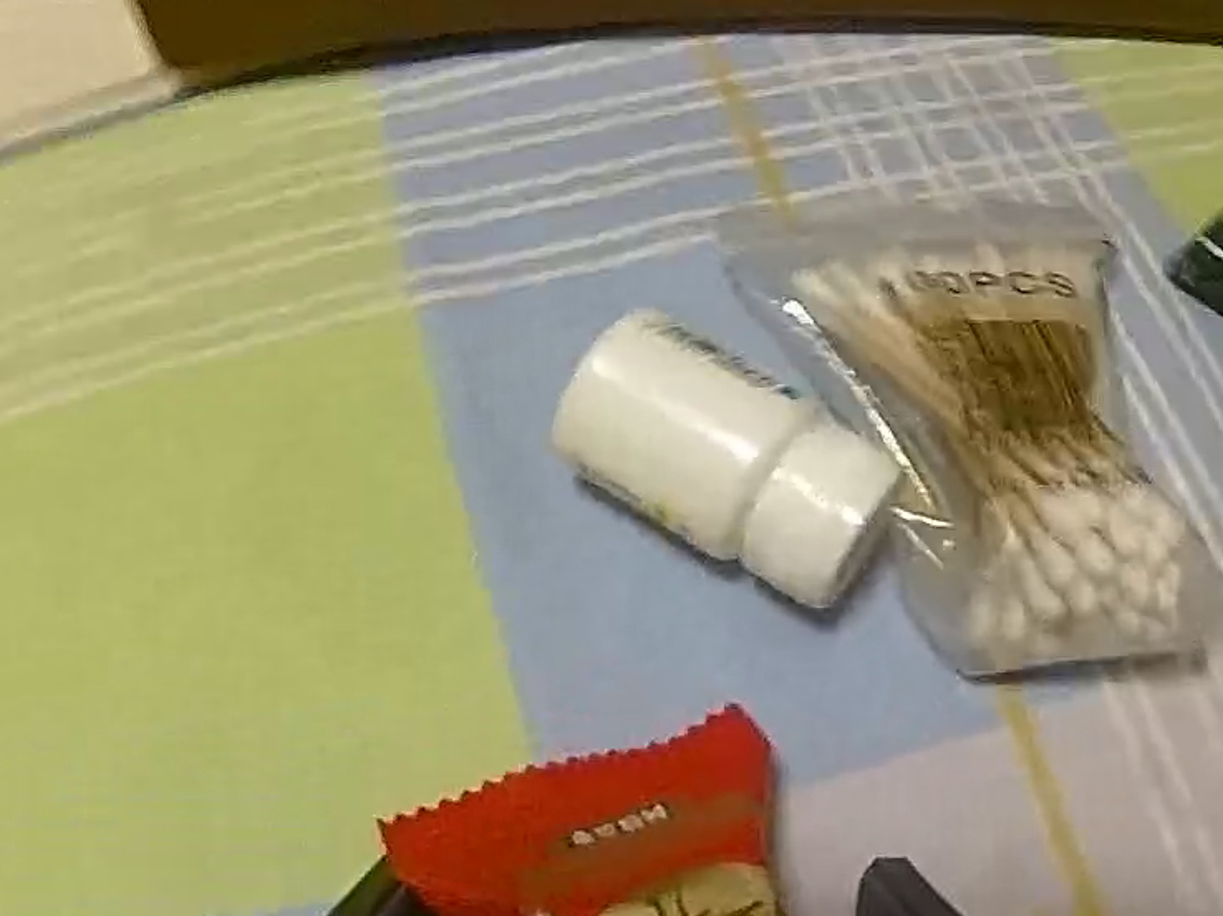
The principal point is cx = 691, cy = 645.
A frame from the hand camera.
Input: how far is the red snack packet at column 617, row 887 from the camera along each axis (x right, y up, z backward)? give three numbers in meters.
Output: -0.004, -0.033, -0.133
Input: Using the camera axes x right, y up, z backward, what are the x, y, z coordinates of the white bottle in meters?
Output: 0.004, 0.021, -0.170
